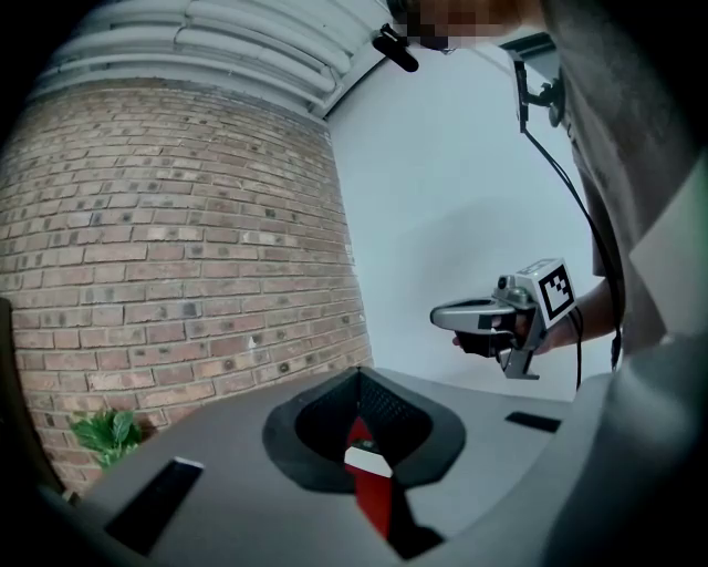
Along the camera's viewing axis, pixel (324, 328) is 26.5 inches out.
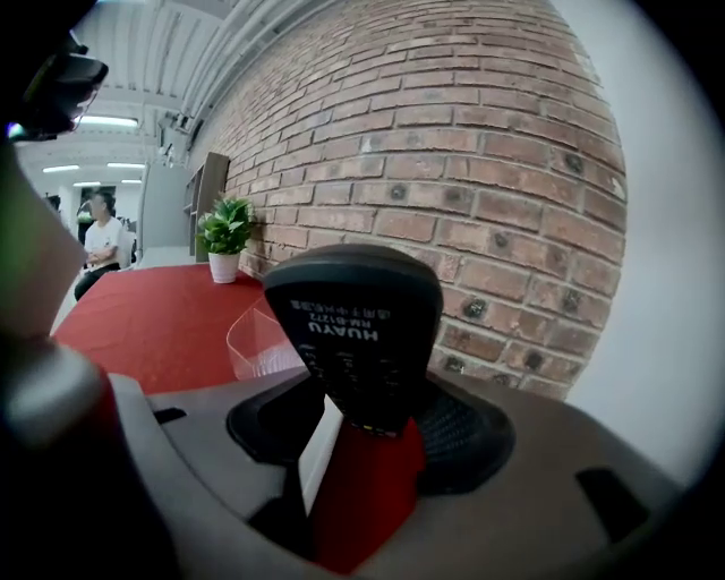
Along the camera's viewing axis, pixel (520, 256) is 8.6 inches out.
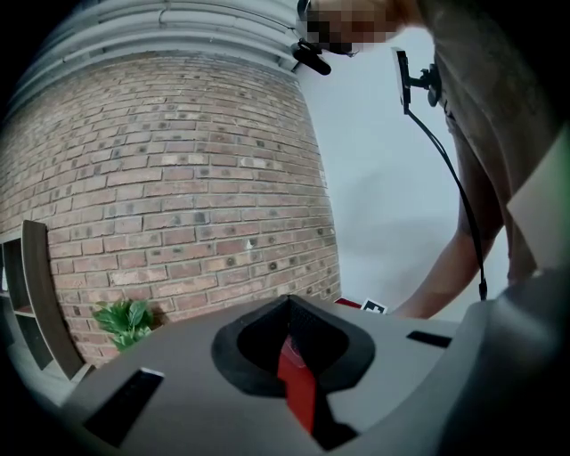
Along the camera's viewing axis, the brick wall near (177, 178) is 16.1 inches out.
